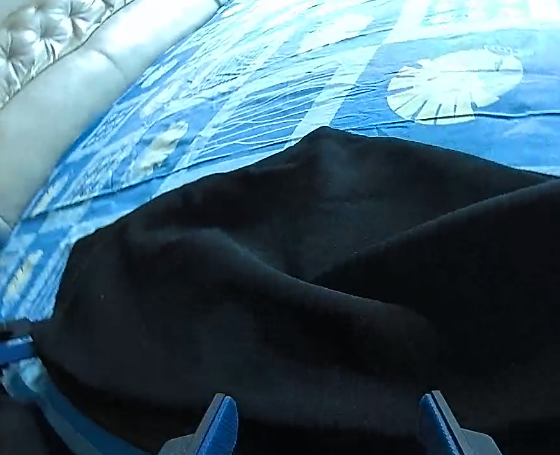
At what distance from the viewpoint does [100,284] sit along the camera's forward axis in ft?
1.03

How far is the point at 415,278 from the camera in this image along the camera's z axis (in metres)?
0.17

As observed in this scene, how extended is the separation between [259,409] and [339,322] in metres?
0.06

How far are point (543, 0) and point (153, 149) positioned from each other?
61.8 cm

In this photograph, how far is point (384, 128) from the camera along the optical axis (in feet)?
1.01

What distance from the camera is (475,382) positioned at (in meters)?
0.13

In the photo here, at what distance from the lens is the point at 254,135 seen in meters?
0.42

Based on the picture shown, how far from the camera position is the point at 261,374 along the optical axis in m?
0.18

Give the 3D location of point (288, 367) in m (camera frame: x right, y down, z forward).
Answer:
(0.003, 0.068, 0.180)

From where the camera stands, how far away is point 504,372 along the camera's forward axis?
0.13 metres

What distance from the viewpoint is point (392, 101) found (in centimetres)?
33.2

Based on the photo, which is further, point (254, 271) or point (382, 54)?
point (382, 54)

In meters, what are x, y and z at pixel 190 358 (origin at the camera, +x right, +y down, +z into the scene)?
(-0.054, 0.074, 0.215)

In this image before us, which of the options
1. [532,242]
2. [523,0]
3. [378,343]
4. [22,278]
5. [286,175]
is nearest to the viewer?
[532,242]

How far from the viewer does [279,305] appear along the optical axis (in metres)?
0.20

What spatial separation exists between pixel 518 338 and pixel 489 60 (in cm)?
29.6

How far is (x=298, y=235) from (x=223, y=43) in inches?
34.99

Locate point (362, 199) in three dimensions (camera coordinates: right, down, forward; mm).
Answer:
(49, -17, 231)

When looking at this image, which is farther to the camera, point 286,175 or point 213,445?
point 286,175

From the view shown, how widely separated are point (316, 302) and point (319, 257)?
3.9cm

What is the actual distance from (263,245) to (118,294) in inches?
5.27

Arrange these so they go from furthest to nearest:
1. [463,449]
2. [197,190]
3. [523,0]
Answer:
[523,0], [197,190], [463,449]

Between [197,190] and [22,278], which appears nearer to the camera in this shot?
[197,190]
